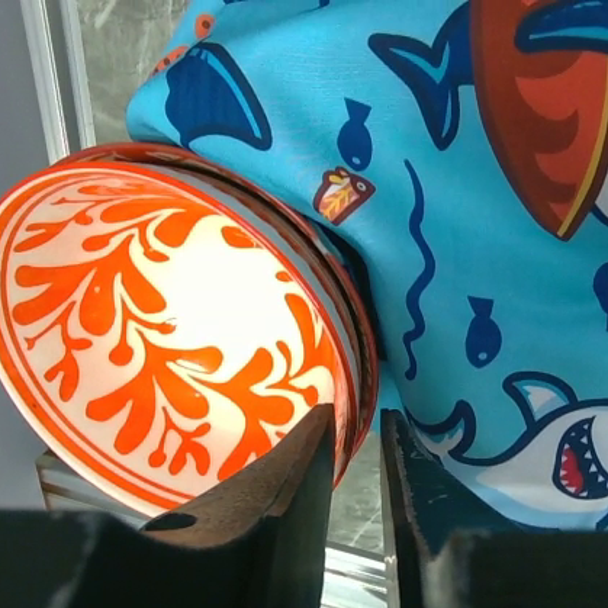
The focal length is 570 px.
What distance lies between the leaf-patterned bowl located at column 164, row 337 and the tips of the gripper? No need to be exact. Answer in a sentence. Measured at the fingertips, my distance to the leaf-patterned bowl located at column 164, row 337 is 3 in.
